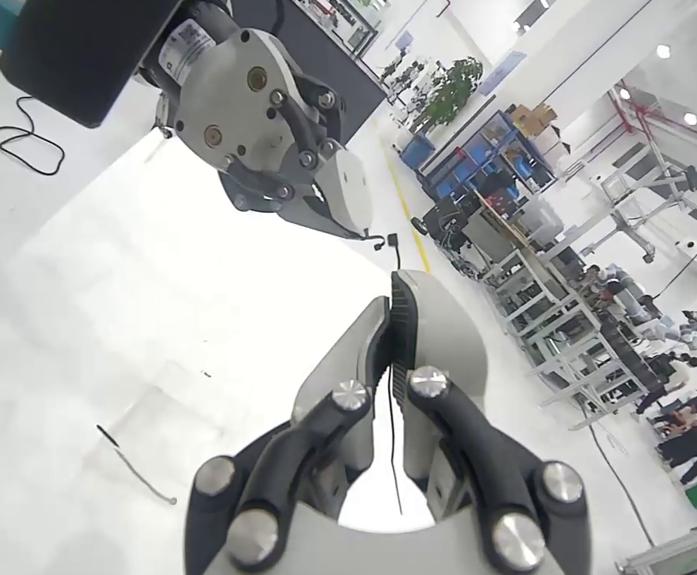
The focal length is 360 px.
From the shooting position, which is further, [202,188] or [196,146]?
[202,188]

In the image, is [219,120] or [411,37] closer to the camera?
[219,120]

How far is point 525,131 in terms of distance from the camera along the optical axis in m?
4.78

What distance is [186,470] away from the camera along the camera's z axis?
332 millimetres

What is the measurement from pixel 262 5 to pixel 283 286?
1.44m

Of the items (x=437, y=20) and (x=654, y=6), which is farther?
(x=437, y=20)

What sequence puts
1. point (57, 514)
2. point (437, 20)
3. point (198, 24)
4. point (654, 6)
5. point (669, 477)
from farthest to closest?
1. point (437, 20)
2. point (669, 477)
3. point (654, 6)
4. point (57, 514)
5. point (198, 24)

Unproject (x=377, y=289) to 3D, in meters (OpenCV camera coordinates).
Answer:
(0.079, 0.005, 0.855)

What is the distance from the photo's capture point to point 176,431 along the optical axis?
350mm

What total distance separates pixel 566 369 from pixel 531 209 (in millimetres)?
1866

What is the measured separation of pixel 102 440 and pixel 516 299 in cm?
487.2

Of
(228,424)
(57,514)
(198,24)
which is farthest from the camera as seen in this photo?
(228,424)

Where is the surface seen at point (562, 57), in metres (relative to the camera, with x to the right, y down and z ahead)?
(2.822, -3.017, 4.426)

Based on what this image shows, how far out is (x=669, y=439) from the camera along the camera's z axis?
15.174 feet

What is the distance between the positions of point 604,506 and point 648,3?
560.3 cm

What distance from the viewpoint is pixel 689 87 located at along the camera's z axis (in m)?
4.85

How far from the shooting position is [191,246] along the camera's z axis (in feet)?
1.74

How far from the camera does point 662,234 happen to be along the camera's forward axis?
523.3 cm

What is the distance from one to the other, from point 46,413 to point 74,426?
2.3cm

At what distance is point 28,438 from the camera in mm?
270

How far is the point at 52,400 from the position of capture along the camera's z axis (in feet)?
0.98

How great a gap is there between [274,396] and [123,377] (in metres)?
0.17

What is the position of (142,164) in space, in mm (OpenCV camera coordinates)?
(-313, -188, 570)
